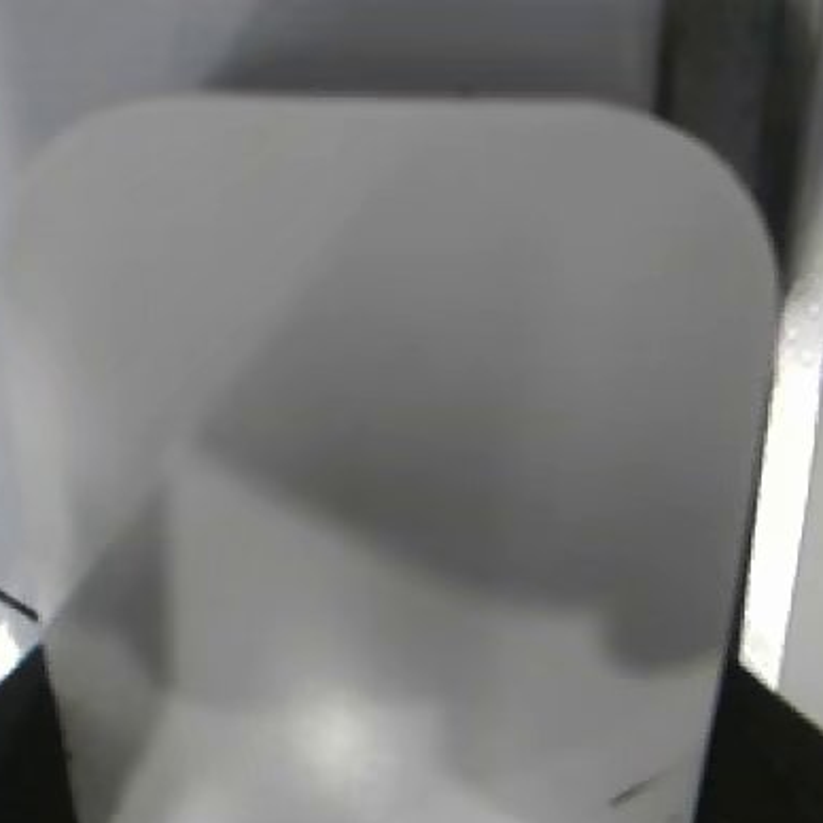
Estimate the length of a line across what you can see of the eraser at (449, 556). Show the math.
Actual size ≈ 5.5 cm
Edge pixels: (96, 556), (739, 556)
Size in pixels = 739 − 96 = 643 px
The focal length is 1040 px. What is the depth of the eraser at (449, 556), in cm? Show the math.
Depth = focal length × actual size ÷ size in pixels = 1040 × 5.5 ÷ 643 = 8.9 cm
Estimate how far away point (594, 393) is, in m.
0.083
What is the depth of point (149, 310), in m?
0.083
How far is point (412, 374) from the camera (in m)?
0.083
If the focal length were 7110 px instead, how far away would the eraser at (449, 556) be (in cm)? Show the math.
Depth = focal length × actual size ÷ size in pixels = 7110 × 5.5 ÷ 643 = 60.8 cm
